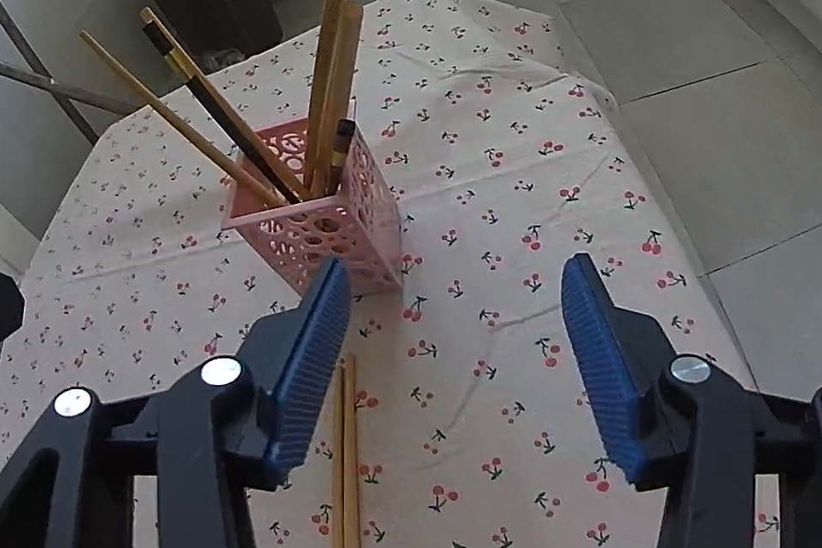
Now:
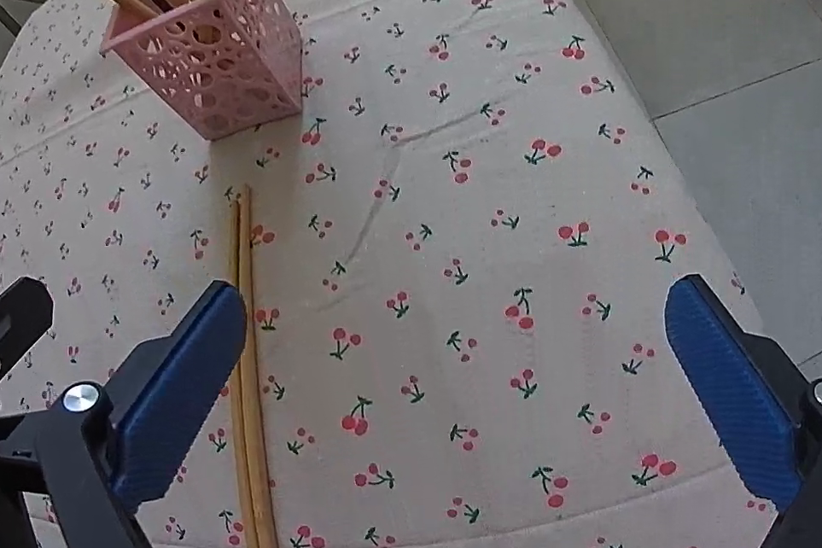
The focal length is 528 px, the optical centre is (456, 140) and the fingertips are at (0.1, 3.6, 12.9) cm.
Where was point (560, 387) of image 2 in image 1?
[629, 538]
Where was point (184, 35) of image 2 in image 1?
[305, 223]
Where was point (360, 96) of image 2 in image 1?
[458, 280]
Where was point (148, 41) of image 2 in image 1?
[270, 226]
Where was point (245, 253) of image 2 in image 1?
[350, 415]
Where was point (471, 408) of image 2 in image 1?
out of view
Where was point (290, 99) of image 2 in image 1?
[393, 277]
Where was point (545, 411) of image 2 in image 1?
out of view
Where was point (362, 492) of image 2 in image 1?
out of view
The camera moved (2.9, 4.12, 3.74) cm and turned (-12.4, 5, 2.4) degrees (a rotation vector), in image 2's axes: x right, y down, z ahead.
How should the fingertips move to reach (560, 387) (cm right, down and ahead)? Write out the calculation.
Match in image 1: (629, 538)
Lens distortion: too large to triangulate
Estimated depth: about 19.6 cm
Right of the camera: about 4.2 cm
Down from the camera: about 10.1 cm
Offset = (right, down, depth) - fingertips = (4.2, 10.1, 19.6) - (0.1, 3.6, 12.9) = (4.1, 6.5, 6.7) cm
Between the fingers? no
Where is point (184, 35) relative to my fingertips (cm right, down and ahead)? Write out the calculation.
Match in image 1: (305, 223)
Lens distortion: too large to triangulate
Estimated depth: about 22.4 cm
Right of the camera: about -13.0 cm
Down from the camera: about -5.0 cm
Offset = (right, down, depth) - fingertips = (-13.0, -5.0, 22.4) - (0.1, 3.6, 12.9) = (-13.1, -8.6, 9.5) cm
Between the fingers? no
